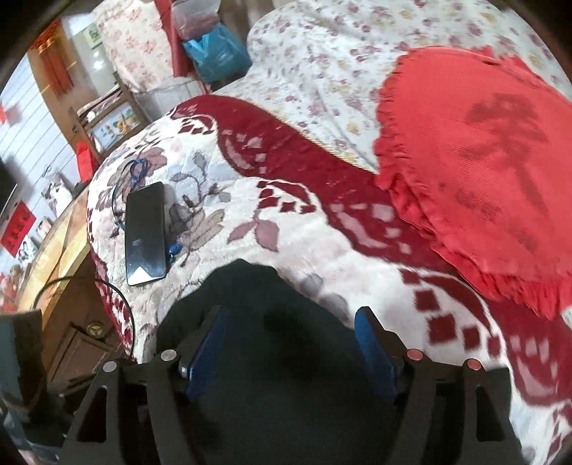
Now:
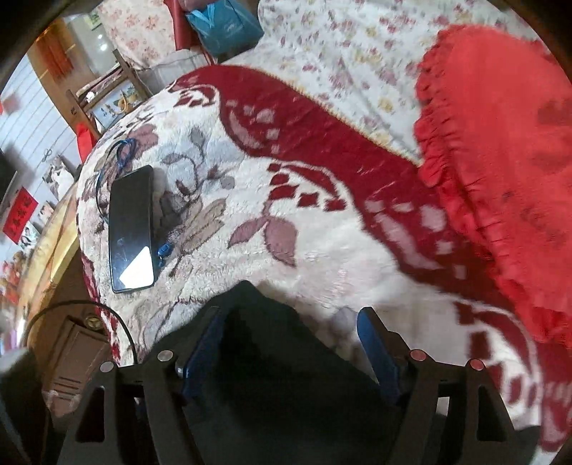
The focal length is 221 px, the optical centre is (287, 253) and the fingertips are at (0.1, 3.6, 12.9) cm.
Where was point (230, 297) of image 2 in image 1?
[230, 270]
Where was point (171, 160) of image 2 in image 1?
[178, 178]
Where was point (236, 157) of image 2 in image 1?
[231, 177]
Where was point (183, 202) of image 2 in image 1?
[188, 213]
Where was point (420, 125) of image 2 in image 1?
[378, 142]
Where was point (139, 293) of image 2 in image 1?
[152, 284]
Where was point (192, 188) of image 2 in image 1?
[196, 202]
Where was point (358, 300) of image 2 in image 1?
[322, 269]
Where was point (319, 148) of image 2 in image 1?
[297, 168]
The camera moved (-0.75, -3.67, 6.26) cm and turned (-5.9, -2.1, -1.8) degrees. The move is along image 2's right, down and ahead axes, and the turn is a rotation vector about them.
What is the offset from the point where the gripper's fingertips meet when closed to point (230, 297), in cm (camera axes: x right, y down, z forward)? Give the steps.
Same point in image 1: (230, 270)
Lens distortion: small
Corrected for the turn = (230, 270) rotated by (5.9, 2.1, 1.8) degrees = (239, 246)
Shift in y = 246 − 297 = -51 px
Pixels from centre = 246 − 253 = -7 px
Depth = (focal length × move down − pixels from centre × move ahead) ÷ shift = (221 × (-3.67) − (-7) × 6.26) ÷ (-51) = (-811.07 − (-43.82)) ÷ (-51) = -767.25 ÷ (-51) = 15.0 cm
Right of the camera ≈ -4.1 cm
Down from the camera ≈ 3.1 cm
From the fingertips = (right, down, depth) − fingertips = (-4.1, 3.1, 15.0) − (0.1, 3.6, 12.9) = (-4.2, -0.5, 2.1) cm
If I closed now, would that point be between the fingertips? no
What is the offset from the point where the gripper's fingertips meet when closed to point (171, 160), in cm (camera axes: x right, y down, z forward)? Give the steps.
Same point in image 1: (178, 178)
Lens distortion: too large to triangulate
Depth by eye ≈ 25.1 cm
Right of the camera ≈ -15.9 cm
Down from the camera ≈ -12.8 cm
From the fingertips = (right, down, depth) − fingertips = (-15.9, -12.8, 25.1) − (0.1, 3.6, 12.9) = (-16.0, -16.4, 12.2) cm
If I closed now, would that point be between the fingertips? no
